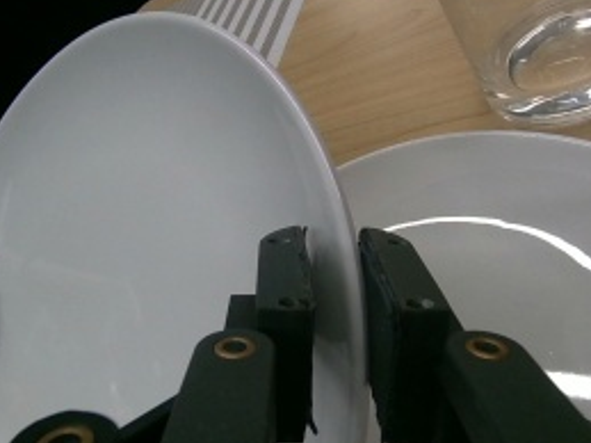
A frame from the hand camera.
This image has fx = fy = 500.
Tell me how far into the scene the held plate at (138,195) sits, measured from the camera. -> 17.5 centimeters
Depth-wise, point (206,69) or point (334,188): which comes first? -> point (334,188)
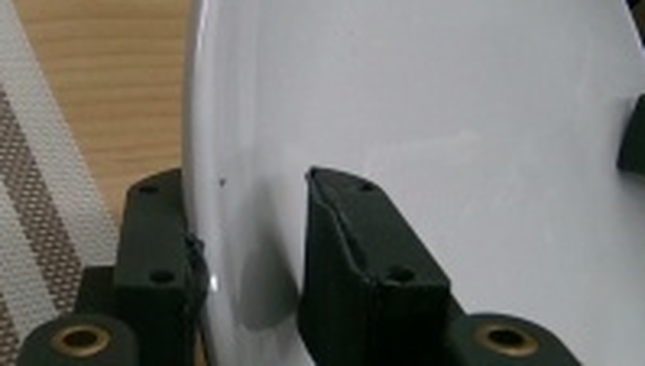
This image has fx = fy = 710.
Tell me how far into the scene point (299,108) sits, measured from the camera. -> 13.2 centimeters
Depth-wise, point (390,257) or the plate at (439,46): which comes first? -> point (390,257)
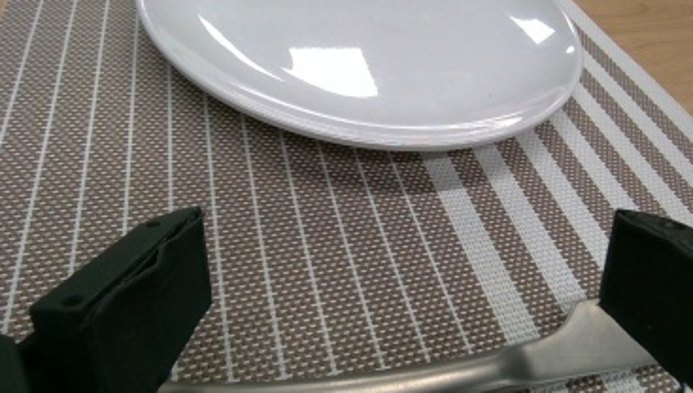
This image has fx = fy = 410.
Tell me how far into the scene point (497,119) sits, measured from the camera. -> 14.3 centimeters
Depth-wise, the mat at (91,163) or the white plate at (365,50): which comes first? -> the mat
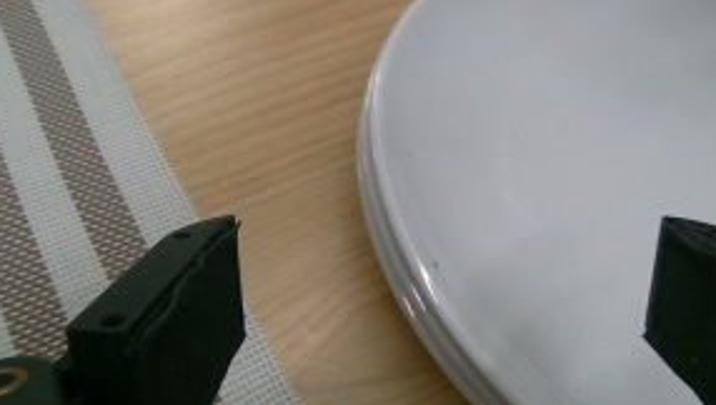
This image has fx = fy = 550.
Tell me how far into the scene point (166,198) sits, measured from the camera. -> 15.3 centimeters
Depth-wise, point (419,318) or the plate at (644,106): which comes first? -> point (419,318)
